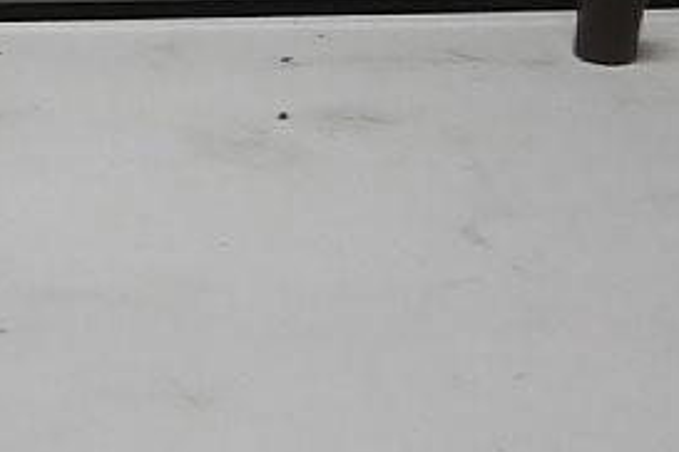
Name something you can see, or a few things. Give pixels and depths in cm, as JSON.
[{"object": "dark brown pipe coupling", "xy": [613, 6], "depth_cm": 57.7}]
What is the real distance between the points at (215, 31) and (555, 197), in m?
0.228
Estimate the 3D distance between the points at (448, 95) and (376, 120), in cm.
4.6
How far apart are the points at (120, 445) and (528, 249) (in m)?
0.176
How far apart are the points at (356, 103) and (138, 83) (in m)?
0.106
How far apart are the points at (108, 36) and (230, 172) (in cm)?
16.7
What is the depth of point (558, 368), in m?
0.382
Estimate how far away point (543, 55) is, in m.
0.608
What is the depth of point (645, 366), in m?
0.384
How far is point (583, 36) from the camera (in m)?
0.586
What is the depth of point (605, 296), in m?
0.418
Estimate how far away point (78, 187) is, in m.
0.494
